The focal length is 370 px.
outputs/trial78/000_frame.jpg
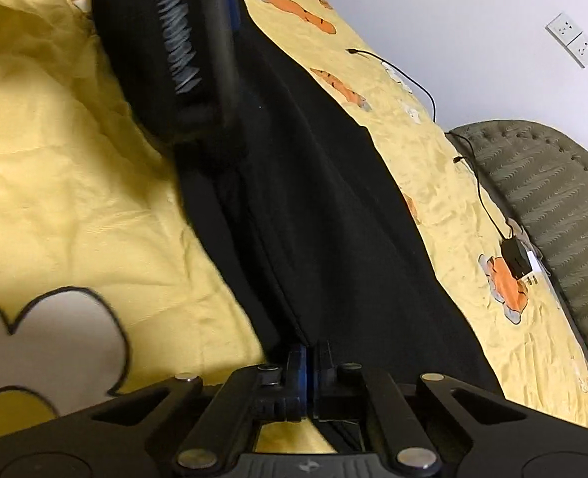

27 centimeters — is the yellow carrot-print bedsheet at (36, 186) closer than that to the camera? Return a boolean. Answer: true
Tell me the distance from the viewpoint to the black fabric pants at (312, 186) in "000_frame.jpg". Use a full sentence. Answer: The range from the camera to the black fabric pants at (312, 186) in "000_frame.jpg" is 20.9 centimeters.
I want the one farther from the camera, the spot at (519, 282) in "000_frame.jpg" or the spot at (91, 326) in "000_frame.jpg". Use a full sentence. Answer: Out of the spot at (519, 282) in "000_frame.jpg" and the spot at (91, 326) in "000_frame.jpg", the one further from the camera is the spot at (519, 282) in "000_frame.jpg".
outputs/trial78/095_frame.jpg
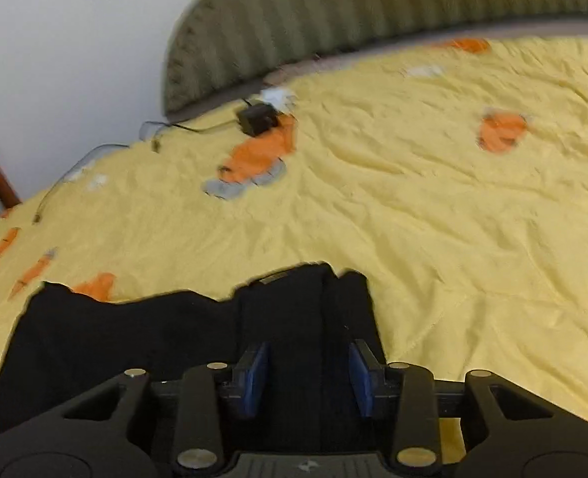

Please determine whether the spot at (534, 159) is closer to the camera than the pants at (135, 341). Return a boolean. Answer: false
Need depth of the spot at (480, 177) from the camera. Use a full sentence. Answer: The distance between the lens and the spot at (480, 177) is 26.1 centimeters.
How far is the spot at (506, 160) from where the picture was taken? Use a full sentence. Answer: Relative to the camera, the spot at (506, 160) sits at a depth of 26.7 centimeters.
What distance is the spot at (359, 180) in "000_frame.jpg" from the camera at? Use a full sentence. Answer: The camera is separated from the spot at (359, 180) in "000_frame.jpg" by 28.1 centimeters.
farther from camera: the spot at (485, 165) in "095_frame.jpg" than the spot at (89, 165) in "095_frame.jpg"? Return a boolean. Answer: false
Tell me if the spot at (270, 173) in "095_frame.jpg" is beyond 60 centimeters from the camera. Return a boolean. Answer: false
